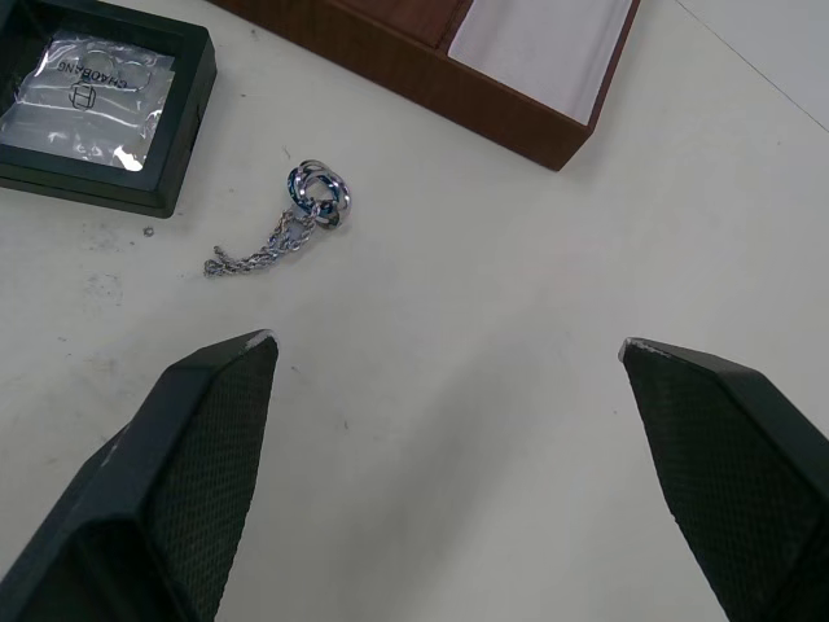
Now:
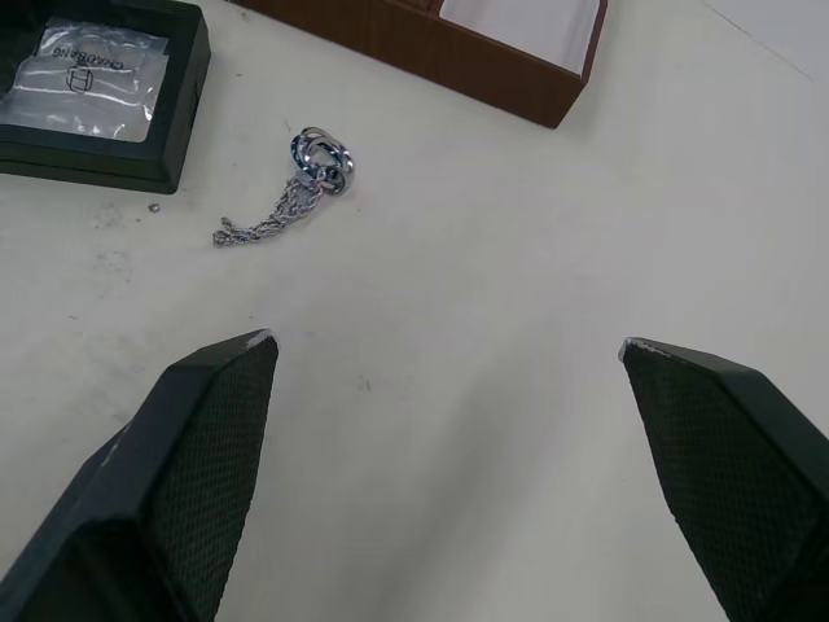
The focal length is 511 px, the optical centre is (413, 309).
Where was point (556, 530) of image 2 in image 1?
[512, 581]
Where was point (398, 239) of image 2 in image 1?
[387, 278]
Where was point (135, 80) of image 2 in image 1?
[138, 100]
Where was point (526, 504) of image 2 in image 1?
[486, 553]
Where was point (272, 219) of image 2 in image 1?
[264, 252]
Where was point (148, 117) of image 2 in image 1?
[148, 140]
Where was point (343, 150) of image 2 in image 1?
[342, 184]
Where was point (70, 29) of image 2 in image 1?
[77, 42]
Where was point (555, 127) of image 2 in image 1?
[558, 170]
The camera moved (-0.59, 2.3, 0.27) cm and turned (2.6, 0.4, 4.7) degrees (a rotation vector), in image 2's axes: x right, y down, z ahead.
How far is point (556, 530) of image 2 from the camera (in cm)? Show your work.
Same point in image 1: (512, 581)
Lens distortion: small
Corrected for the turn = (512, 581) rotated by (-2.6, -0.4, -4.7) degrees = (534, 602)
Shift in y = 602 - 530 = 72 px
Pixels from centre = 602 - 309 = 293 px
Depth = (focal length * move down - pixels from centre * move ahead) / shift = (511 * 2.3 - 293 * 0.27) / 72 = (1175.3 - 79.11) / 72 = 1096.19 / 72 = 15.2 cm
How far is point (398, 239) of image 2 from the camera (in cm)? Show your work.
Same point in image 1: (387, 278)
Lens distortion: small
Corrected for the turn = (387, 278) rotated by (-2.6, -0.4, -4.7) degrees = (382, 304)
Shift in y = 304 - 239 = 65 px
Pixels from centre = 304 - 309 = -5 px
Depth = (focal length * move down - pixels from centre * move ahead) / shift = (511 * 2.3 - (-5) * 0.27) / 65 = (1175.3 - (-1.35)) / 65 = 1176.65 / 65 = 18.1 cm
